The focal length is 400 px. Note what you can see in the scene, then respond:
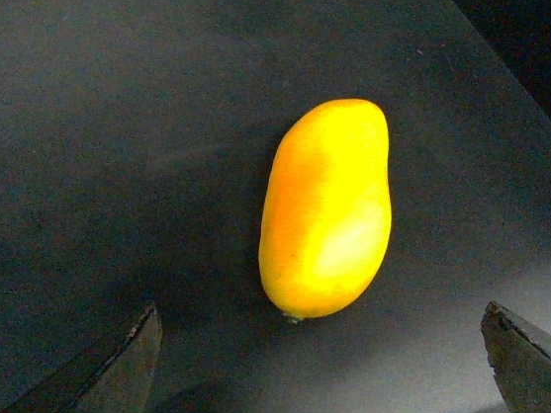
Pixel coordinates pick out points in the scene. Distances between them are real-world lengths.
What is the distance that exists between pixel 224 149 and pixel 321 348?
12.6 centimetres

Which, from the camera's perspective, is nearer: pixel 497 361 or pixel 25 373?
pixel 497 361

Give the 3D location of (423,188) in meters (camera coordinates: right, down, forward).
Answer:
(0.085, -0.010, 0.224)

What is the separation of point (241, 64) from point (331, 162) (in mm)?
122

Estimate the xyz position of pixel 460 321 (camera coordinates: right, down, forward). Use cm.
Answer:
(9.3, 5.8, 19.4)

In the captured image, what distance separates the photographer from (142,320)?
8.9 cm

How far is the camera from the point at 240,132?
242mm

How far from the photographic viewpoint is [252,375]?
186 millimetres

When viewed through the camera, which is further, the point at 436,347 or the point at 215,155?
the point at 215,155

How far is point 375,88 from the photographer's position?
25.3cm

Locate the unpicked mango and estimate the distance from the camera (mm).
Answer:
(327,207), 167 mm

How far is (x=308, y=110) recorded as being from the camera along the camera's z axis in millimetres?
247

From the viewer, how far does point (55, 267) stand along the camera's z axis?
21.1 cm

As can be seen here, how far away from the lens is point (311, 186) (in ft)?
0.569

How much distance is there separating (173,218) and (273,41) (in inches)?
5.52

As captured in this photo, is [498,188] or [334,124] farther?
[498,188]

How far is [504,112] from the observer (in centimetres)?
24.3

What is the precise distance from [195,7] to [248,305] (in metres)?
0.214
